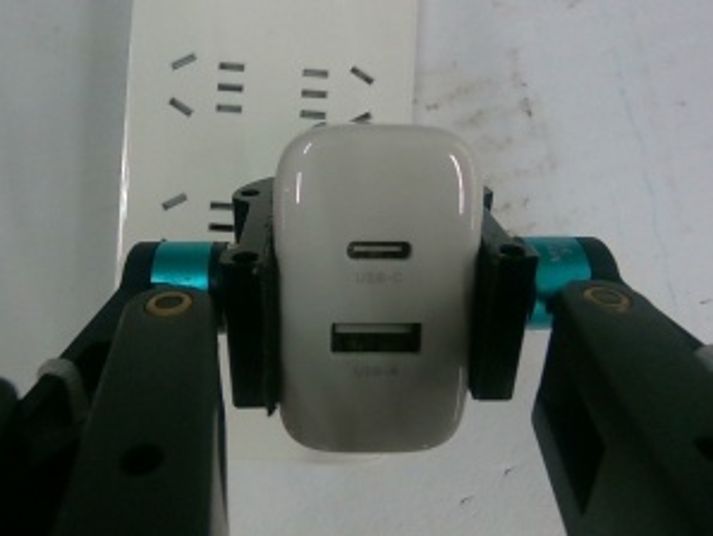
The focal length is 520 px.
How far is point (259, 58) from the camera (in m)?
0.156
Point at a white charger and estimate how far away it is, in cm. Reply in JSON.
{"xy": [376, 202], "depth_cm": 8.9}
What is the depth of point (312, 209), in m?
0.090
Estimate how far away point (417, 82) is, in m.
0.189
